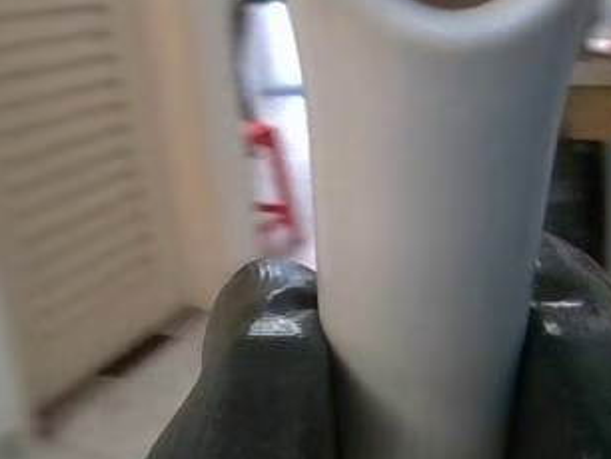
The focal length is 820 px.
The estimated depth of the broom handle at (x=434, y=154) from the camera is 2.5 inches.
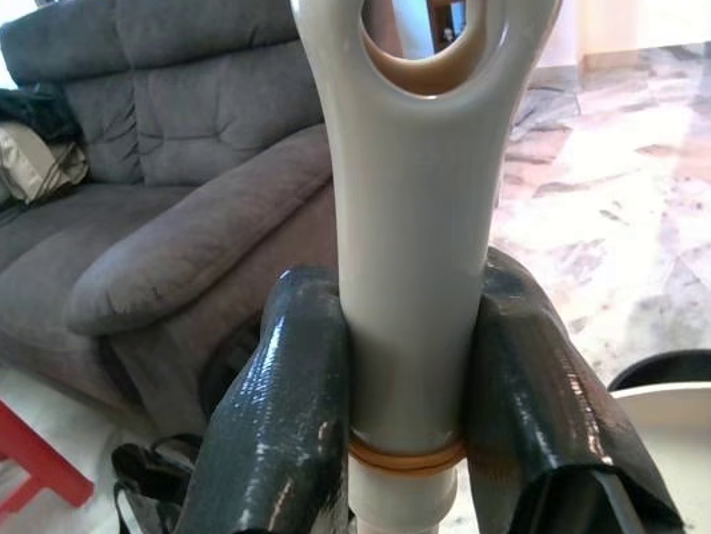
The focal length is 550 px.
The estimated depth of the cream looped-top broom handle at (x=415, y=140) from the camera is 2.4 inches.
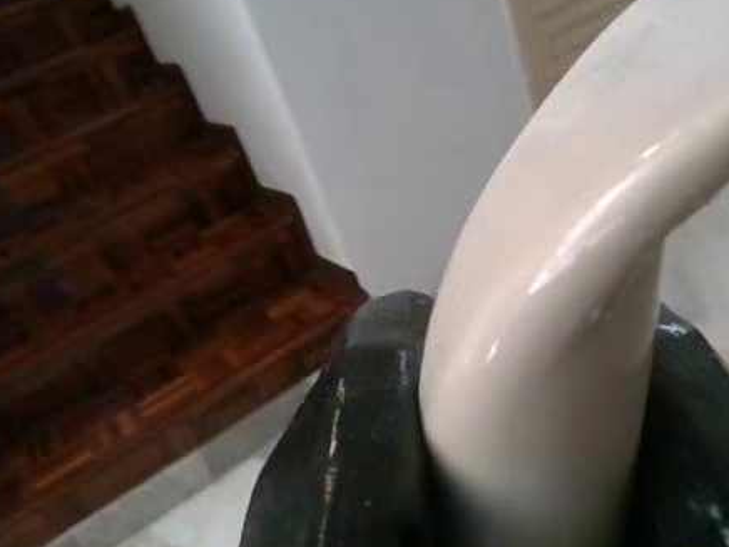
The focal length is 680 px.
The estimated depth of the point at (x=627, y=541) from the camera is 2.4 inches.
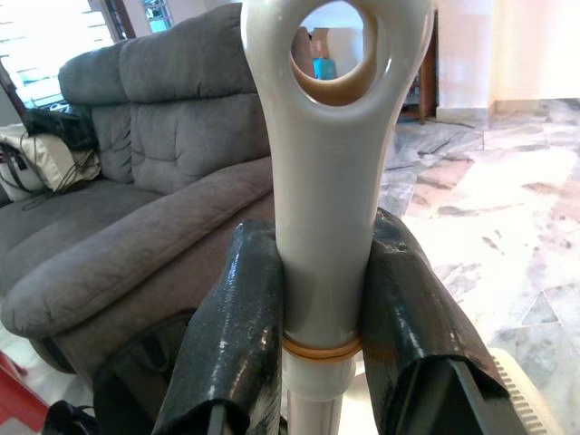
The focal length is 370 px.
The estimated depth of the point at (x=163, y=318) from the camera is 32.3 inches.
